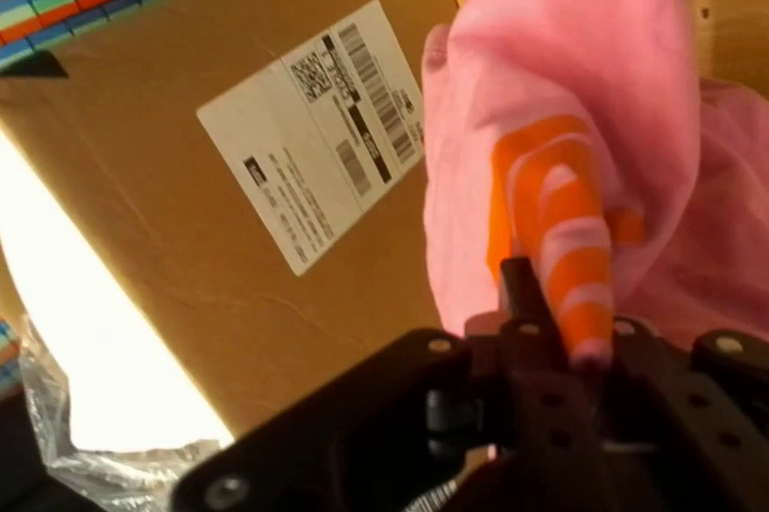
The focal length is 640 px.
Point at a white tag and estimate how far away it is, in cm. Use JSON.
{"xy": [316, 125], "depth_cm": 36.1}
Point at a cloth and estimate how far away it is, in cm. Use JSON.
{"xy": [619, 169], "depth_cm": 17.4}
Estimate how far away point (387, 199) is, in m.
0.402
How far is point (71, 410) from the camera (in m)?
0.476
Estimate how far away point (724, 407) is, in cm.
9.5
